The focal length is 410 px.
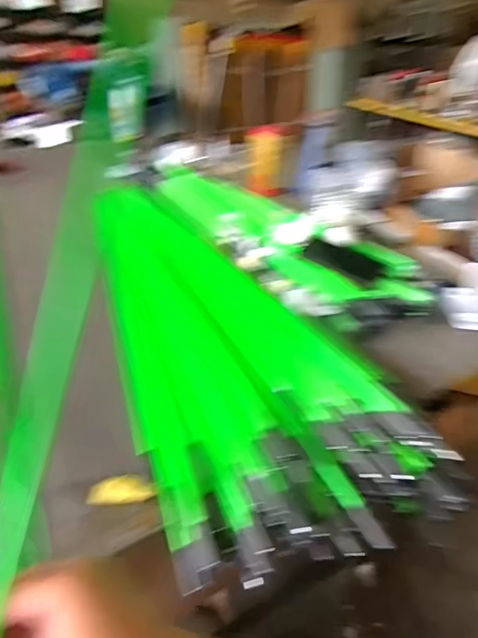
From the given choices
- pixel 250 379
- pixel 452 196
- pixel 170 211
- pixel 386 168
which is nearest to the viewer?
pixel 250 379

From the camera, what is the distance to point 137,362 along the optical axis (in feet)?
1.90

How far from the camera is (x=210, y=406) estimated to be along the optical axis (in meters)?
0.49

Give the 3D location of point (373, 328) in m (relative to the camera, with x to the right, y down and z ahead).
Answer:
(0.218, 0.015, 0.668)

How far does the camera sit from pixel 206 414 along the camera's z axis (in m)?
0.48

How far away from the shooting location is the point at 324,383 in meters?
0.51

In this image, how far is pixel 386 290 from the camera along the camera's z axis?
711 millimetres

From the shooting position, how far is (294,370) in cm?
52.7

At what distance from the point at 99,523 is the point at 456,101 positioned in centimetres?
269.8

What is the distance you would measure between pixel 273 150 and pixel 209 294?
62.2 centimetres

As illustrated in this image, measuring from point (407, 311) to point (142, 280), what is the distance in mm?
458

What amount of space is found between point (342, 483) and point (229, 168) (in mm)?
1322

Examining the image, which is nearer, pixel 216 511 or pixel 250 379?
pixel 216 511

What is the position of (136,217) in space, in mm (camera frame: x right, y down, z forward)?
(-229, -228, 928)

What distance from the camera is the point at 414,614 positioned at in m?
1.04

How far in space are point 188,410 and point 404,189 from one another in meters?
2.42

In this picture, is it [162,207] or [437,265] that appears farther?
[437,265]

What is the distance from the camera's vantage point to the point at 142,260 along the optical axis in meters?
0.76

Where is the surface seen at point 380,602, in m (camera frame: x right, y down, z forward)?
(0.366, 0.732, 1.066)

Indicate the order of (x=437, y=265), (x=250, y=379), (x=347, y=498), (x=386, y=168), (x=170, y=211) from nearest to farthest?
(x=347, y=498) < (x=250, y=379) < (x=170, y=211) < (x=437, y=265) < (x=386, y=168)

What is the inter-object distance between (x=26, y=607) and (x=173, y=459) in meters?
0.24

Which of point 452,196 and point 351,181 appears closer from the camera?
point 452,196

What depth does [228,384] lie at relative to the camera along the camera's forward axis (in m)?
0.51
